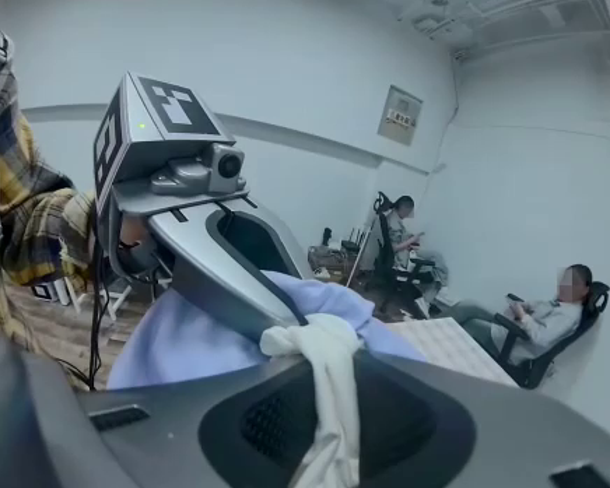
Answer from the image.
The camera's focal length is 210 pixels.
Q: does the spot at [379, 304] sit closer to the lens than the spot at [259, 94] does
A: No
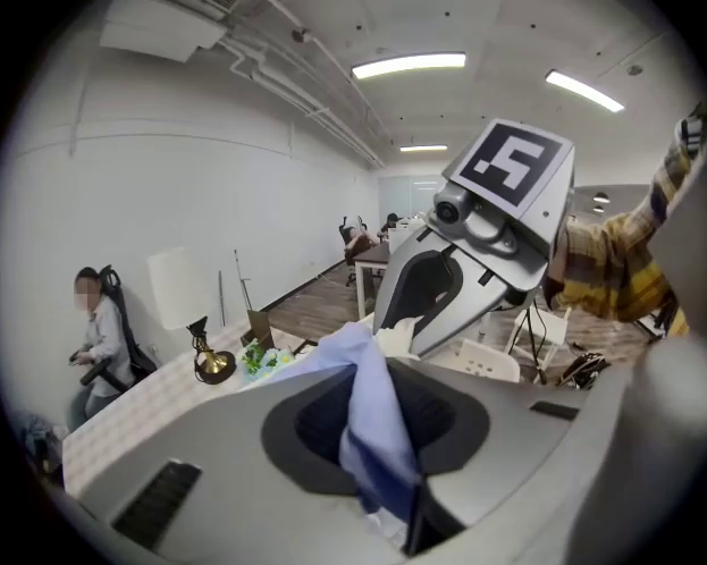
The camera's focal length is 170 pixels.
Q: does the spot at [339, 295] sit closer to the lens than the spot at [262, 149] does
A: No
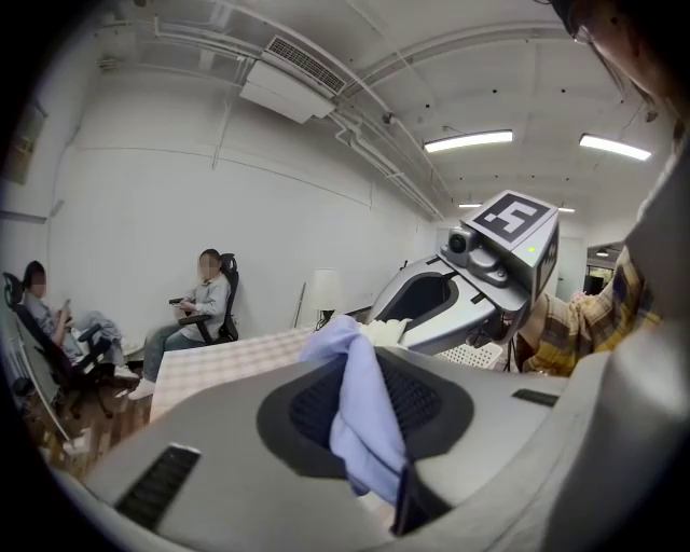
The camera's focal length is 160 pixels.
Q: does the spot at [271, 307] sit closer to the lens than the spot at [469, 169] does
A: Yes
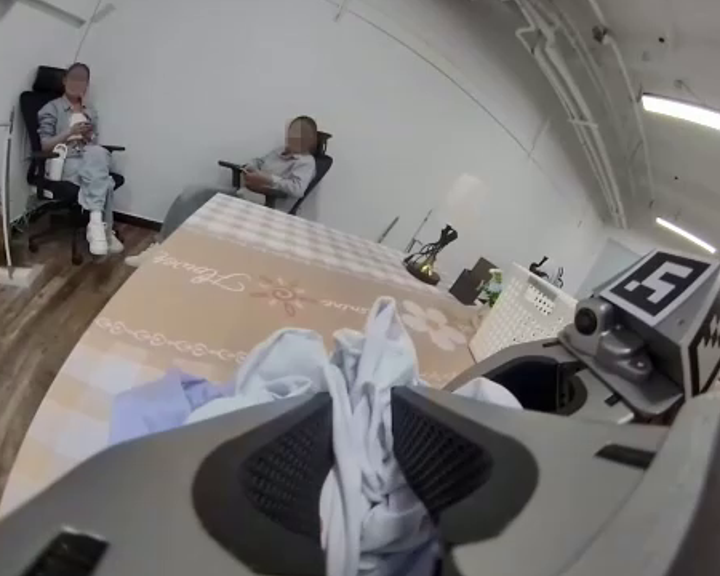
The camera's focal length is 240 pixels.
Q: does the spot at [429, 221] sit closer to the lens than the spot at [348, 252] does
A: No
